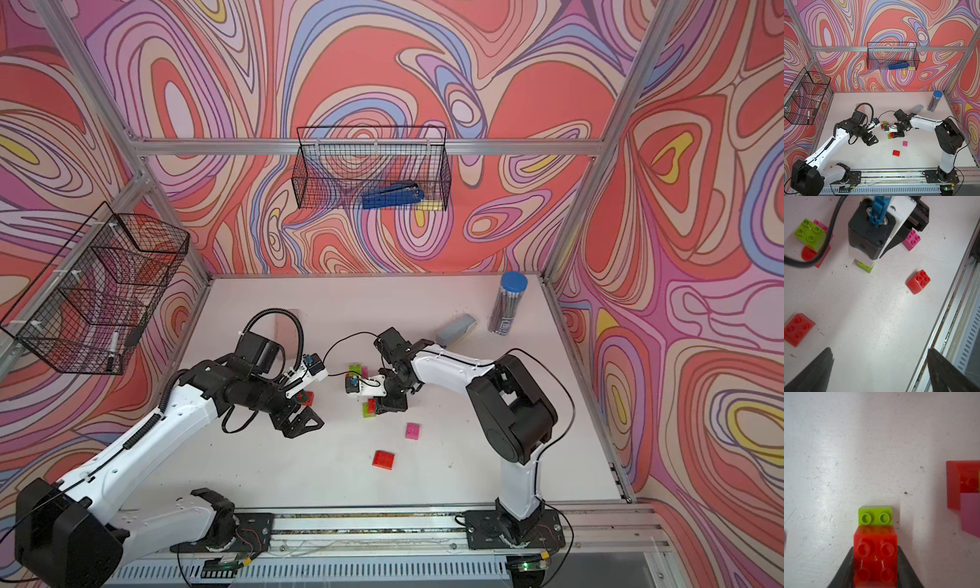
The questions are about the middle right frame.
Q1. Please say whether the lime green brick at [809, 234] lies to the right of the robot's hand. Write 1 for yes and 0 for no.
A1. 0

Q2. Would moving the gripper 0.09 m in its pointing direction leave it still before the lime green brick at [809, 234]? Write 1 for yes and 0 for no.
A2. 1

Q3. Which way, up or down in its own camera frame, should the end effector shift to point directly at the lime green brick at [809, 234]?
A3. up

